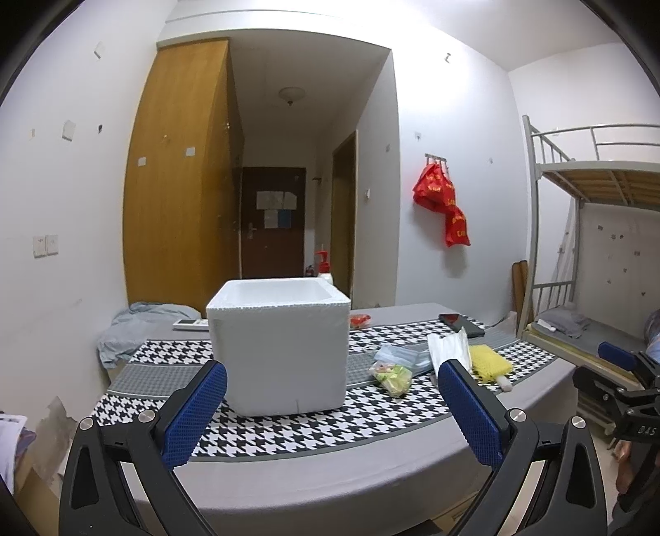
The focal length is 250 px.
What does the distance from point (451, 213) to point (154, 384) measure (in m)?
1.83

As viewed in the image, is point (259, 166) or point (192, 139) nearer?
point (192, 139)

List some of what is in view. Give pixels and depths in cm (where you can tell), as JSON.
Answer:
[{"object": "white foam box", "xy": [281, 346], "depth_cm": 29.7}, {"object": "blue-grey cloth", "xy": [132, 330], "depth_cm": 104.2}, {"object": "yellow mesh sponge", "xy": [491, 363]}, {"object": "remote", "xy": [190, 324], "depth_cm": 59.2}, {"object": "houndstooth table runner", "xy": [289, 429], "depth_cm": 29.0}]

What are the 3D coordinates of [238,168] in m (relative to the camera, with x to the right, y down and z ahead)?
(-1.319, -1.686, 3.142)

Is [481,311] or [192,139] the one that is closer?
[192,139]

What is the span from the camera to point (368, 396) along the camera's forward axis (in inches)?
14.47

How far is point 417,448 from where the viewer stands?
0.25 meters

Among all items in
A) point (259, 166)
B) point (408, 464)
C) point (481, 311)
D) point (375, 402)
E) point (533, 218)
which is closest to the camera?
point (408, 464)

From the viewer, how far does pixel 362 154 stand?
2.09 metres

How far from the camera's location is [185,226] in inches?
52.73

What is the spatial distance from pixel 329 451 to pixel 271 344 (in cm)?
14.8

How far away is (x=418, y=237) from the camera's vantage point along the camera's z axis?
1.65 m

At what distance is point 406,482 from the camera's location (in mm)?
211

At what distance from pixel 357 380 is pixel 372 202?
1792 mm

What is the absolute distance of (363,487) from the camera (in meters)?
0.20

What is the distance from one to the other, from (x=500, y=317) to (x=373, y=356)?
222.7 cm

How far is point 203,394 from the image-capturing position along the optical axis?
8.6cm

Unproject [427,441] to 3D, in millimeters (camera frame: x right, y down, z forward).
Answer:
(119, 194, 260)
